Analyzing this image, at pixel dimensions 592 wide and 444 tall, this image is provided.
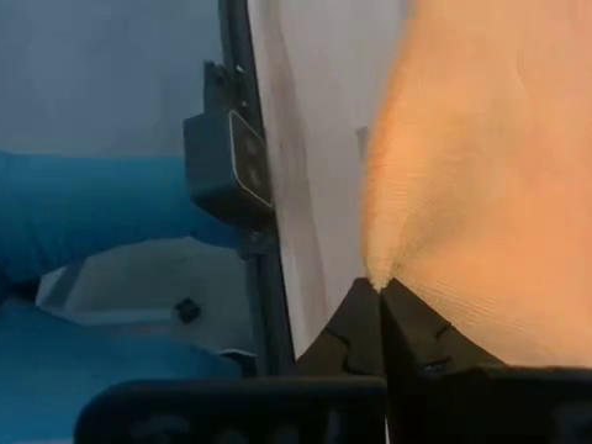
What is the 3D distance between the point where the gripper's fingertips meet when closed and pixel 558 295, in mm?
123

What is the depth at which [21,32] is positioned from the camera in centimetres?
130.4

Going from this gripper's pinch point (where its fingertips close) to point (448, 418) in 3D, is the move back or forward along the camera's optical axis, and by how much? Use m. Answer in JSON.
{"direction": "back", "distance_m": 0.056}

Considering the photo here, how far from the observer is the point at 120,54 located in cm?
117.5

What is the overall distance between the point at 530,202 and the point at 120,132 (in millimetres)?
1102

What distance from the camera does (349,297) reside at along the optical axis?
90mm

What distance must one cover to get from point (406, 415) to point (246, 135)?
166 mm

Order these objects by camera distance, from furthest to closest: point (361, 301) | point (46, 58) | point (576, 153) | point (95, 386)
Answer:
point (46, 58) → point (95, 386) → point (576, 153) → point (361, 301)

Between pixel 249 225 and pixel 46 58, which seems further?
pixel 46 58

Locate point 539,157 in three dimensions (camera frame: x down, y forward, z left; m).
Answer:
(-0.033, 0.192, -0.123)

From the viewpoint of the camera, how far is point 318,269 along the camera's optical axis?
215mm

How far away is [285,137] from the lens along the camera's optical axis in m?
0.24

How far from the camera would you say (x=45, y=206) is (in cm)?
43.3

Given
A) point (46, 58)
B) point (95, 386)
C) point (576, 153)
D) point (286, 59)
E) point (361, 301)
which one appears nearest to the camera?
point (361, 301)

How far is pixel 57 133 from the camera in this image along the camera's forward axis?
3.767 ft

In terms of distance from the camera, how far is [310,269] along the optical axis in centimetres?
21.6

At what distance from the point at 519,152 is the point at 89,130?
45.99 inches

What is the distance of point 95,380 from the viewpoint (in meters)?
0.42

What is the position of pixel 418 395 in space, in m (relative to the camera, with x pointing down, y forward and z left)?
(0.028, 0.063, -0.020)

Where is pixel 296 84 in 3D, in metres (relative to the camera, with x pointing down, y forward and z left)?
(-0.087, 0.254, -0.001)

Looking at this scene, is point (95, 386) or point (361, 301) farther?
point (95, 386)

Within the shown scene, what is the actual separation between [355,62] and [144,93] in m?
1.00

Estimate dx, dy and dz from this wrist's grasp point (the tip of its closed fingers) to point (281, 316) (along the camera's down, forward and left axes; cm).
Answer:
(3.1, 10.7, 2.7)

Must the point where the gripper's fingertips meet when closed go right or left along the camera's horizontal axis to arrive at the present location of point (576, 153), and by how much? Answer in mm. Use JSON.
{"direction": "right", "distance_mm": 125}

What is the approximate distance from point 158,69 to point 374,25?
1013 millimetres

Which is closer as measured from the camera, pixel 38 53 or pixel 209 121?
pixel 209 121

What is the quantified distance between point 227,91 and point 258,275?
4.12 inches
